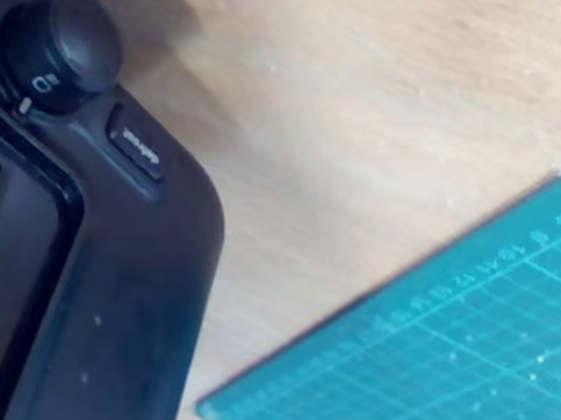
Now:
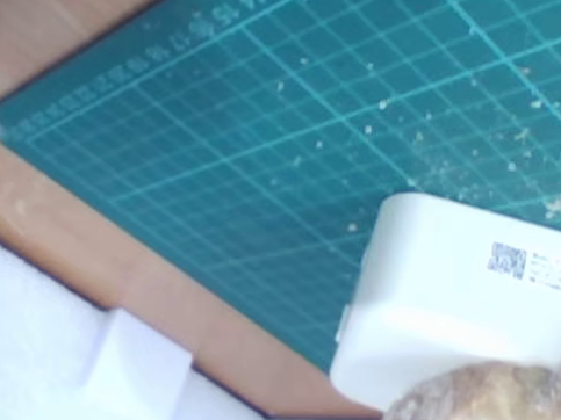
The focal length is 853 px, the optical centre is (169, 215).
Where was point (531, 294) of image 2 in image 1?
out of view
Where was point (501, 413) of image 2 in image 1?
out of view
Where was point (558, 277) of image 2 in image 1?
out of view
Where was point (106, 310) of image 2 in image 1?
out of view
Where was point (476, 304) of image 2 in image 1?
out of view
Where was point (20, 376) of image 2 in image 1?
out of view
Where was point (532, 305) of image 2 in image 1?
out of view
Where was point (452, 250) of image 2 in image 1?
out of view
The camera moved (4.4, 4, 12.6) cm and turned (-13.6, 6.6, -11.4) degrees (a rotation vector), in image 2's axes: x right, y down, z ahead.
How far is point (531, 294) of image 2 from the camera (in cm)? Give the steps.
Match in image 1: out of view, so can't triangulate
Depth ~ 36.1 cm
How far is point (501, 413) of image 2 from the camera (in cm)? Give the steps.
Match in image 1: out of view, so can't triangulate
Depth ~ 33.8 cm
